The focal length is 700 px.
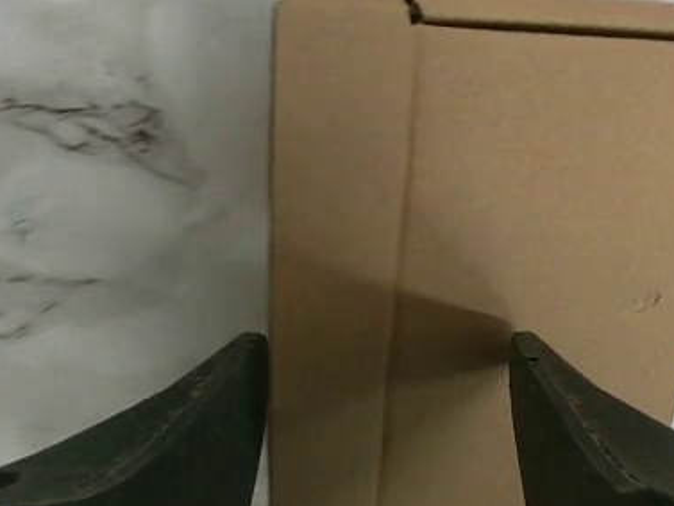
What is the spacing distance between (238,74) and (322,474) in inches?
3.29

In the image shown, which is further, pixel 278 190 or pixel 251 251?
pixel 251 251

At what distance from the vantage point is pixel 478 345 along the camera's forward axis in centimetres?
14.9

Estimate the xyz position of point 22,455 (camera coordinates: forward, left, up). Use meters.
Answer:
(0.162, 0.069, -0.045)

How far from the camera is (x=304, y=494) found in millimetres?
148

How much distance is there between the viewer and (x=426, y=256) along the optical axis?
137mm

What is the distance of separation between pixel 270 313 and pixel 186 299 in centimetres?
3.4

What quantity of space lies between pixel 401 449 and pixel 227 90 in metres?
0.084

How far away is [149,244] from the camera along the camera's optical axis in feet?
0.495

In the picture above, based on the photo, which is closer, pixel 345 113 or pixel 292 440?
pixel 345 113

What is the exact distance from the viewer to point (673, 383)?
17.4cm

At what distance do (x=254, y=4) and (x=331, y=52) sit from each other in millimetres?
32

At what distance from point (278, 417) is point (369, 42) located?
0.072 metres

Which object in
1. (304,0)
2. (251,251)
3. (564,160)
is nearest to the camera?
(304,0)

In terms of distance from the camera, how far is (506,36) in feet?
0.408

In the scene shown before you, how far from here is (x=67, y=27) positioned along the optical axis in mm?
132

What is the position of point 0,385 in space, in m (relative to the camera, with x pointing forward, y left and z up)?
(0.155, 0.070, -0.028)

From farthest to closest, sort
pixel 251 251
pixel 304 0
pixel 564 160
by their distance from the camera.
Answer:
pixel 251 251 > pixel 564 160 > pixel 304 0

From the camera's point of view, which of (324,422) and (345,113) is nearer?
(345,113)

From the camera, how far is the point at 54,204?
143 millimetres

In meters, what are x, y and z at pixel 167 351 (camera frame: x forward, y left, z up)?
(0.161, 0.037, -0.022)

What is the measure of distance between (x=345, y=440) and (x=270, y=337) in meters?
0.031

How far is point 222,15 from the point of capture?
137 millimetres
